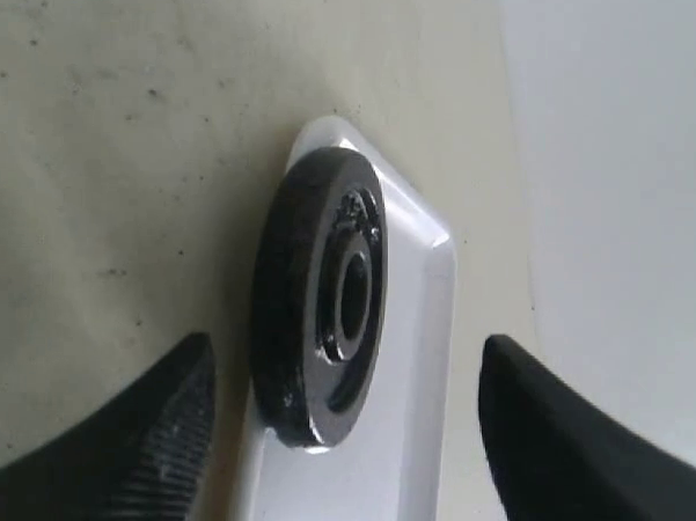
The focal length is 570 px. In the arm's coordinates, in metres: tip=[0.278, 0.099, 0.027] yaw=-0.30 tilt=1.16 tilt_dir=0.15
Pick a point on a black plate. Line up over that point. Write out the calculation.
Black plate: pixel (297, 313)
Going straight down, the gripper lands at: (180, 350)
Error right in the picture ~ 0.010 m
Error up in the picture ~ 0.009 m
Picture right, in the arm's axes = (cos(yaw), sin(yaw)) = (cos(-0.30), sin(-0.30)) = (0.955, -0.296)
Picture up, in the arm's axes = (-sin(yaw), cos(yaw)) = (0.296, 0.955)
Move = error right * picture right + error up * picture up = 0.010 * (0.955, -0.296) + 0.009 * (0.296, 0.955) = (0.012, 0.006) m
Target = tip + move = (0.278, 0.099) + (0.012, 0.006) = (0.290, 0.105) m
Distance to move = sqrt(0.012**2 + 0.006**2) = 0.013 m
Lined up already (within 0.02 m)? 0.013 < 0.02, so yes
